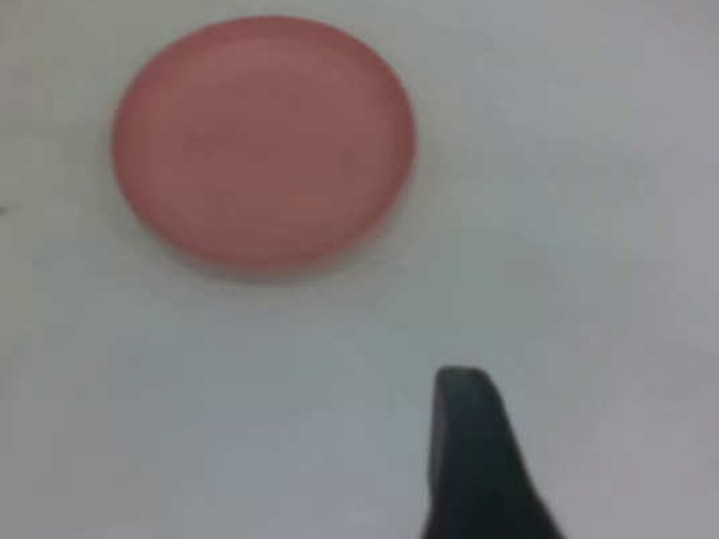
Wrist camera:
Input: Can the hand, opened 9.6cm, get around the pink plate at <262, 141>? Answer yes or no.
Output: no
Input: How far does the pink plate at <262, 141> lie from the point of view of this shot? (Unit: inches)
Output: 22.1
